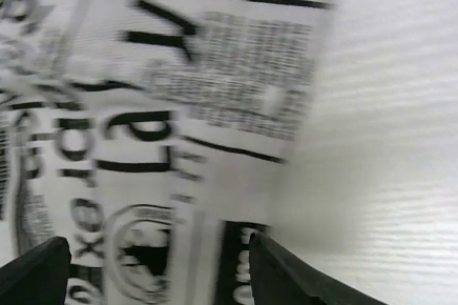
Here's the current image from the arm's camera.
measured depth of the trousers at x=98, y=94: 15.8 cm.
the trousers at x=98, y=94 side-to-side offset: 2.3 cm to the left.
